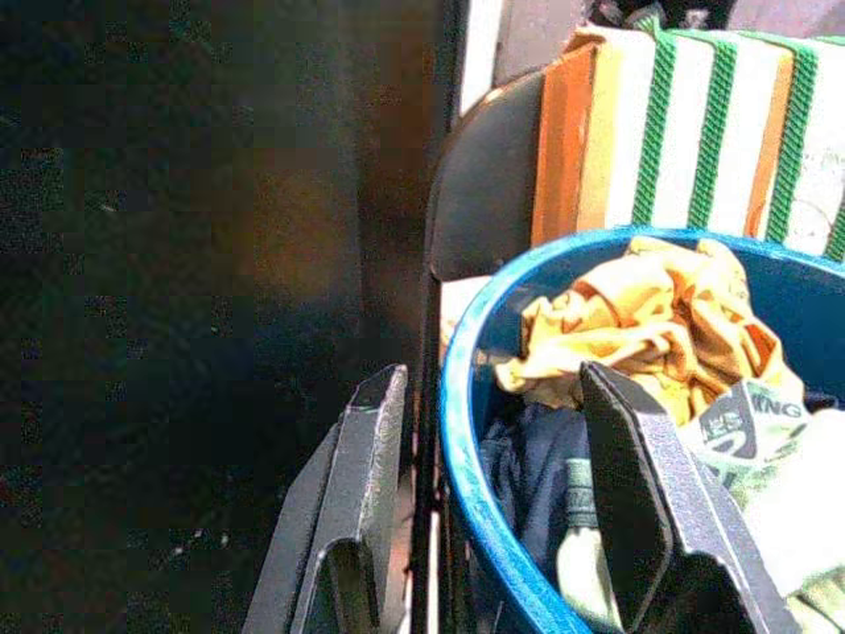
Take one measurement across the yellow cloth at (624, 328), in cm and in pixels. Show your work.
True size: about 13.5 cm
Edges: (523, 323), (776, 337)
Apparent size = sqrt((776 - 523)^2 + (337 - 323)^2) = 253 px
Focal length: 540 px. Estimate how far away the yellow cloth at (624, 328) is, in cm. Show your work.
Distance from the camera = focal length * true size / apparent size = 540 * 13.5 / 253 = 28.8 cm
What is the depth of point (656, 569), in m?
0.07
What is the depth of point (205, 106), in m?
0.13
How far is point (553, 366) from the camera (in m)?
0.30
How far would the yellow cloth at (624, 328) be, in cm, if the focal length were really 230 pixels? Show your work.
Distance from the camera = focal length * true size / apparent size = 230 * 13.5 / 253 = 12.3 cm
